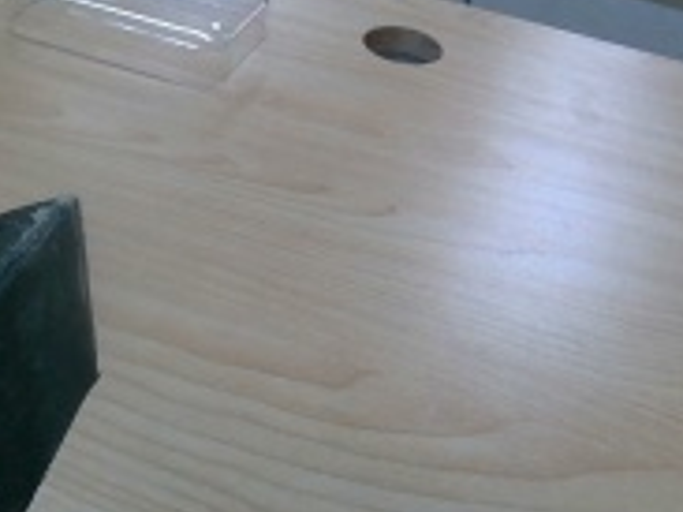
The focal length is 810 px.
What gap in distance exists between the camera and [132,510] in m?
0.241

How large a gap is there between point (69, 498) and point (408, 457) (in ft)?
0.340

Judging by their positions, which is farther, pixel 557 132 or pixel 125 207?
pixel 557 132

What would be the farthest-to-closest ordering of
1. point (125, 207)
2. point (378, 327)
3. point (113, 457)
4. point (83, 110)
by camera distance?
point (83, 110) > point (125, 207) > point (378, 327) > point (113, 457)

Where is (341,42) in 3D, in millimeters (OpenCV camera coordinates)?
(1, -127, 479)

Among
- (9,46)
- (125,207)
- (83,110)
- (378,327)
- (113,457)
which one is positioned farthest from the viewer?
(9,46)

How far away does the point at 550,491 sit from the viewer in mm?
263

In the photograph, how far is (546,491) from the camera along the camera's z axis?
0.263 m

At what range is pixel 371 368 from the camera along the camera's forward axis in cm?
29.3

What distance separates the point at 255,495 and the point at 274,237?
0.396ft

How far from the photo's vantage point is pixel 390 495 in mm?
255

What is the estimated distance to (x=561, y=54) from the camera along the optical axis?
50.5 centimetres

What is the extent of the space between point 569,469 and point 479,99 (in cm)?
23.8

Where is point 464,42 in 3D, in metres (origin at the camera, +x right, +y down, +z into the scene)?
(0.077, -0.133, 0.499)

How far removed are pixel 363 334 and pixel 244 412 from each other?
0.187ft

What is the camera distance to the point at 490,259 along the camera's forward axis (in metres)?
0.346

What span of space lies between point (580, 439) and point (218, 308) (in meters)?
0.138

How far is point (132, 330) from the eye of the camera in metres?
0.292

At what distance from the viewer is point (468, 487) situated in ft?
0.855

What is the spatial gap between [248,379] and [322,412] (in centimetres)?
2.8

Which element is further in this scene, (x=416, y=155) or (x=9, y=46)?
(x=9, y=46)

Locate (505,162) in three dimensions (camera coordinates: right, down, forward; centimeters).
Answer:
(8.3, -4.7, 40.4)

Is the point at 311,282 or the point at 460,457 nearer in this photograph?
the point at 460,457
